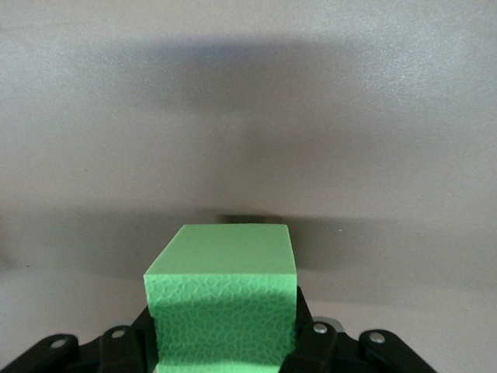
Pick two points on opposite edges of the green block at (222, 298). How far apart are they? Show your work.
Physical size ≈ 6.0 cm
Endpoints: (147, 298), (295, 298)
Size in pixels = 295 - 147 = 148 px
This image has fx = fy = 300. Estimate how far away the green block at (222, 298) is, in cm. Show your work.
Depth = focal length × physical size / size in pixels = 300 × 6.0 / 148 = 12.2 cm
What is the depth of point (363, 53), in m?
0.15
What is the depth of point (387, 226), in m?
0.18
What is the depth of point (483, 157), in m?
0.15
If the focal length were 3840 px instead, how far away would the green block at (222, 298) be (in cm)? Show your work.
Depth = focal length × physical size / size in pixels = 3840 × 6.0 / 148 = 155.7 cm
